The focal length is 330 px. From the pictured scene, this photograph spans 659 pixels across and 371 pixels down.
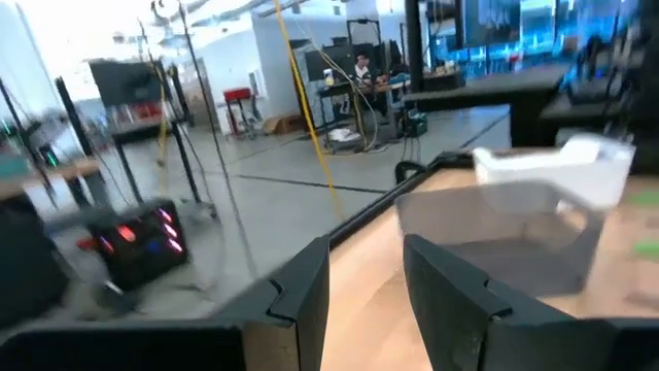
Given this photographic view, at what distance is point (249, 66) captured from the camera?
223.79 inches

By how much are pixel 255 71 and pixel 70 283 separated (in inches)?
183.67

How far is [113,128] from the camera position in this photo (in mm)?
2655

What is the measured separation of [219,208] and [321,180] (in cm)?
112.2

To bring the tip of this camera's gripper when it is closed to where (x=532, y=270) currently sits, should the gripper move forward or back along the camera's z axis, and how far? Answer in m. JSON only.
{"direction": "forward", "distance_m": 0.221}

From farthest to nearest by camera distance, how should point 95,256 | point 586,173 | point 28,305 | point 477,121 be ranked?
point 477,121 → point 95,256 → point 28,305 → point 586,173

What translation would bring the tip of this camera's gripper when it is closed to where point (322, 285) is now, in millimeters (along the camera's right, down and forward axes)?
(-13, 6, -24)

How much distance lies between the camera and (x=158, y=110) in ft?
9.272

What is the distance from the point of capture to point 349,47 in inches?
183.39

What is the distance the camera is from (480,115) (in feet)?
16.747

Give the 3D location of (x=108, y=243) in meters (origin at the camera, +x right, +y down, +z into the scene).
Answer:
(-1.356, 0.332, 2.003)

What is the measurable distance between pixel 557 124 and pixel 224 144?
5749 millimetres

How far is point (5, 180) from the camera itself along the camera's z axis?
174.7cm

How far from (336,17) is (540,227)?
573.7cm

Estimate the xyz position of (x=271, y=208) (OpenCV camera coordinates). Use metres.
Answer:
(-0.579, 0.188, 3.174)

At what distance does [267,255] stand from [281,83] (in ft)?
14.341

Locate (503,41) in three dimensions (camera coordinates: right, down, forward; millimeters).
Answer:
(611, -527, 1184)

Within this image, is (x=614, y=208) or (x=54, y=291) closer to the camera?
(x=614, y=208)

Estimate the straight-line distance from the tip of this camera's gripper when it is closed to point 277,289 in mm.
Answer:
46

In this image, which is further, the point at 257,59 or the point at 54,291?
the point at 257,59

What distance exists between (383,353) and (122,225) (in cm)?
220.8

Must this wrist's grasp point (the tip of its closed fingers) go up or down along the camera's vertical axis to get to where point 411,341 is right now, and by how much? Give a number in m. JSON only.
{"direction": "down", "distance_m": 0.125}

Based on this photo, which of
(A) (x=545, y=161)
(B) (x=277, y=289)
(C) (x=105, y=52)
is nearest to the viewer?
(B) (x=277, y=289)

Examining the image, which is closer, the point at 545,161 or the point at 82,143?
the point at 545,161

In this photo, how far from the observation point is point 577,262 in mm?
324

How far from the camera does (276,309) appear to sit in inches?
2.39

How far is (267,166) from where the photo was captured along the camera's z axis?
15.583 feet
